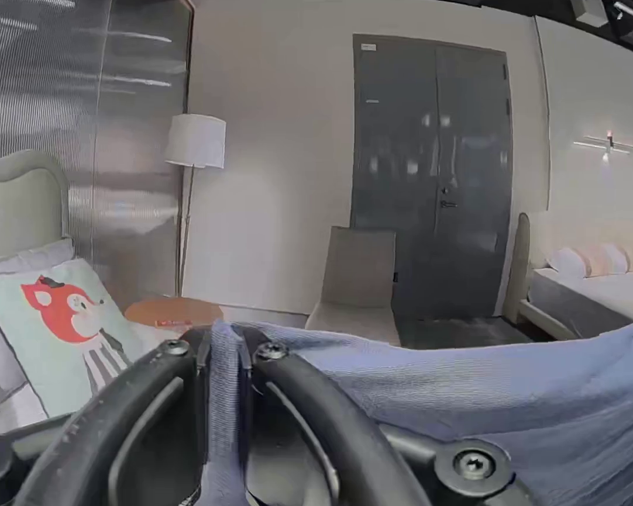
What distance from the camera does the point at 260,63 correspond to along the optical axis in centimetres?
234.9

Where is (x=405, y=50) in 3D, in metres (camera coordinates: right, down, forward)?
(0.818, -1.589, 2.359)

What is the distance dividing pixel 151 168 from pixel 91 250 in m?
0.816

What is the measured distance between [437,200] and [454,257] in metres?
0.511

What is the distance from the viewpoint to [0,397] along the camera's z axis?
511 mm

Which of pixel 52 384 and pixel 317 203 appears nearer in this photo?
pixel 52 384

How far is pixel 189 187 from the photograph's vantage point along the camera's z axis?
2504mm

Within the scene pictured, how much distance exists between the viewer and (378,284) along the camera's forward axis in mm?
1796

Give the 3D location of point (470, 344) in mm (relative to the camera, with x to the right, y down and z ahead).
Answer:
(1206, 728, 2414)

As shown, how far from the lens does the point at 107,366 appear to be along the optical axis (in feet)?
2.324

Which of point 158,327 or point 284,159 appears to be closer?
point 158,327

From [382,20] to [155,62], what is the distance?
1.879m

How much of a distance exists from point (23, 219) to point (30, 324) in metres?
0.506

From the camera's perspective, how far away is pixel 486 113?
248.3 cm

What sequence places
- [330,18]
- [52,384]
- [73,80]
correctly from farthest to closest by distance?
[330,18] → [73,80] → [52,384]

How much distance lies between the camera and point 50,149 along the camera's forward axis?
0.964 m

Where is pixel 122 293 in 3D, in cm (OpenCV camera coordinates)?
(-107.6, 26.7, 166.8)

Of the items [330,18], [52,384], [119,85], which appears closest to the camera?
[52,384]

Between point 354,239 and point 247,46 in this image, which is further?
point 247,46

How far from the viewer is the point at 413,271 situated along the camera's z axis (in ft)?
8.989

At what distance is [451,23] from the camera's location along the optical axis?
7.578 ft

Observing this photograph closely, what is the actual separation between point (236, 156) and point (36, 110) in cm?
171.6

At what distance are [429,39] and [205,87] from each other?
1.962 m
